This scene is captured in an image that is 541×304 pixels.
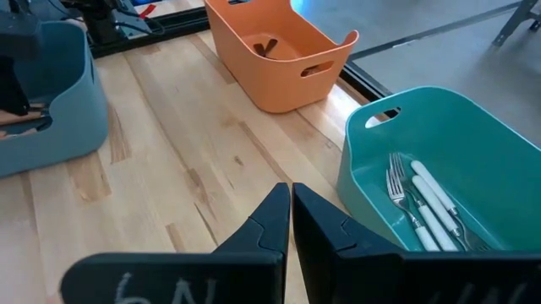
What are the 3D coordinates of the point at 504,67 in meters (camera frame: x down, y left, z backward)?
(-0.657, -1.878, -2.179)

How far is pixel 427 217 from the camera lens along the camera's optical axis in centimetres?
35.7

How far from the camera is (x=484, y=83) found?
6.679 ft

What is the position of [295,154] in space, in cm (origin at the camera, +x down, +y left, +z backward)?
(0.7, -4.1, -42.5)

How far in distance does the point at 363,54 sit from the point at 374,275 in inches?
94.24

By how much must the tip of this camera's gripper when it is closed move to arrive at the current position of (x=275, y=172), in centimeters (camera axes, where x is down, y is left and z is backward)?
(1.5, 0.0, -29.2)

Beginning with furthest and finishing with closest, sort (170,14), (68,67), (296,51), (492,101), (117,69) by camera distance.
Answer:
1. (492,101)
2. (170,14)
3. (296,51)
4. (117,69)
5. (68,67)

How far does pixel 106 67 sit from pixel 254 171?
1.237ft

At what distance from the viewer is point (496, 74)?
2107mm

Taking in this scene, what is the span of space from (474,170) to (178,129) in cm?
42.7

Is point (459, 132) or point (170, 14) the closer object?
point (459, 132)

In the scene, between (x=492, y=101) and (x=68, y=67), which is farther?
(x=492, y=101)

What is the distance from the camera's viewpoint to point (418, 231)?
1.137ft

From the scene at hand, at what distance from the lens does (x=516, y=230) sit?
0.330 m

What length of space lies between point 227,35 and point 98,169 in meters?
0.280

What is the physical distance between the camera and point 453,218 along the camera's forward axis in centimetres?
36.2

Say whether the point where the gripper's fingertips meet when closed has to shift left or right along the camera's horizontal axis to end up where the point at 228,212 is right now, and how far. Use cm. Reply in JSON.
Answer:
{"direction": "left", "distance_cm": 6.3}

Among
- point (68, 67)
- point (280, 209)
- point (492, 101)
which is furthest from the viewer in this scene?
point (492, 101)

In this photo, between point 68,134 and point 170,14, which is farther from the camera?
point 170,14

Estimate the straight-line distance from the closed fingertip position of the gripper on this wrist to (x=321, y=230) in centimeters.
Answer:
4.0

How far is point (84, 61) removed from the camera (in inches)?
17.29

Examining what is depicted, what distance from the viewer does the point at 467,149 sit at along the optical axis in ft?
1.173

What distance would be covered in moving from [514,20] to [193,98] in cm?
297.7

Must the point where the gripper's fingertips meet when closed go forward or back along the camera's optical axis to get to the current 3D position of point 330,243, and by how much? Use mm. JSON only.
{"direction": "back", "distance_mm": 45}

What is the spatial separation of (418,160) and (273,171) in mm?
223

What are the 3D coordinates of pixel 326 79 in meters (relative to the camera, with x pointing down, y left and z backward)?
(-0.114, -0.094, -0.450)

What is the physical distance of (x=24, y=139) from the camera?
32.9 centimetres
